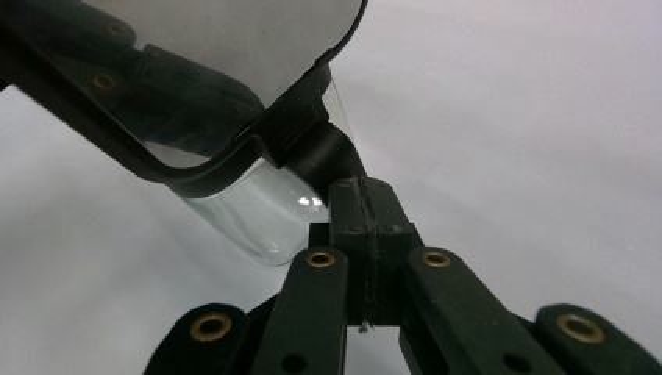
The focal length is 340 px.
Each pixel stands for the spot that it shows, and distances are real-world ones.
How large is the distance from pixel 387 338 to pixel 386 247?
75 millimetres

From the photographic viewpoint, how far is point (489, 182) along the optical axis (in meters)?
0.158

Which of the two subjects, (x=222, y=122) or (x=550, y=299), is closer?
(x=222, y=122)

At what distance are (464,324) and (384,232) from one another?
0.084 feet

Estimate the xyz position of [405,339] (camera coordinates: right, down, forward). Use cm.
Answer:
(1.6, 3.3, 7.3)

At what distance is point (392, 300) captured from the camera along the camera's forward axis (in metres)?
0.076

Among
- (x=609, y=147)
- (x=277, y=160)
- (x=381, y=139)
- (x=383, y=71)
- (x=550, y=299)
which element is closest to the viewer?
(x=277, y=160)

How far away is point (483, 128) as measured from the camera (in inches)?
6.91

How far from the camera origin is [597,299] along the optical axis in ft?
0.392

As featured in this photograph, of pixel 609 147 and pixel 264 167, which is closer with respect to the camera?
pixel 264 167

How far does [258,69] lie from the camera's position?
7.3 cm

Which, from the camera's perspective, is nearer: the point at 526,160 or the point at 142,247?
the point at 526,160

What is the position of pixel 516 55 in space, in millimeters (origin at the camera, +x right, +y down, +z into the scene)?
(109, -77, 198)

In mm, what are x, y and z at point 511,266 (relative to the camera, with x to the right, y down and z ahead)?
(72, 31, 134)

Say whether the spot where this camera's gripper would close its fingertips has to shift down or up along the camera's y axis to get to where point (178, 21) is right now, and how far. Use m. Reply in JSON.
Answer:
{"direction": "up", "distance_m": 0.034}

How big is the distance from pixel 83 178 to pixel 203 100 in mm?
248

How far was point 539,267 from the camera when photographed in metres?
0.131

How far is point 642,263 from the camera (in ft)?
0.399

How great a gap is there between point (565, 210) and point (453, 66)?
0.362 feet

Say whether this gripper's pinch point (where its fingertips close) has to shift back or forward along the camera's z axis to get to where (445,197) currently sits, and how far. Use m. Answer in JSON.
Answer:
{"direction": "forward", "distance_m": 0.047}

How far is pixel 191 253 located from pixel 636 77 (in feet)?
0.802

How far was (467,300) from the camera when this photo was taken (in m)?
0.058

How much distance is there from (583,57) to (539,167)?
0.264 feet

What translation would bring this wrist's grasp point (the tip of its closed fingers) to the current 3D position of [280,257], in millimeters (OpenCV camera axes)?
(-33, 28, 53)

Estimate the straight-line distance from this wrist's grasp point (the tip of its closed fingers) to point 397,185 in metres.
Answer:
0.064

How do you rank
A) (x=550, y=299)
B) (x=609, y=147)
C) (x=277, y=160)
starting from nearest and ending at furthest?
(x=277, y=160)
(x=550, y=299)
(x=609, y=147)

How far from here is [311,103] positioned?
0.094 meters
